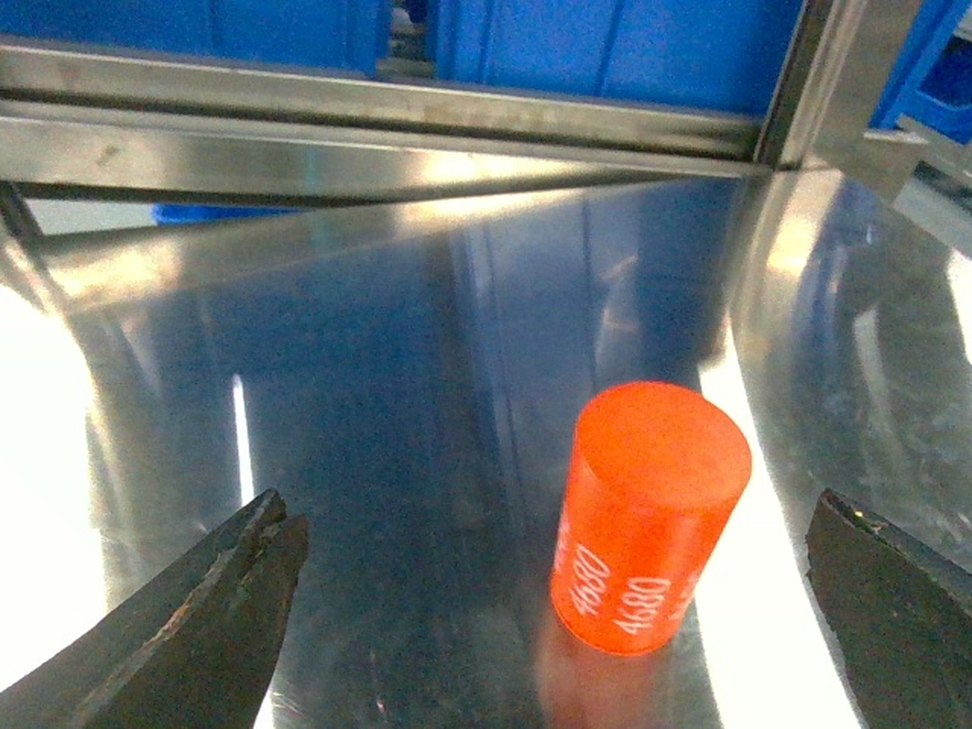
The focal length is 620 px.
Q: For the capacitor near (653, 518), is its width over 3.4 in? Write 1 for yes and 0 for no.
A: 0
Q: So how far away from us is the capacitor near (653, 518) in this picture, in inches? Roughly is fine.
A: About 6 in.
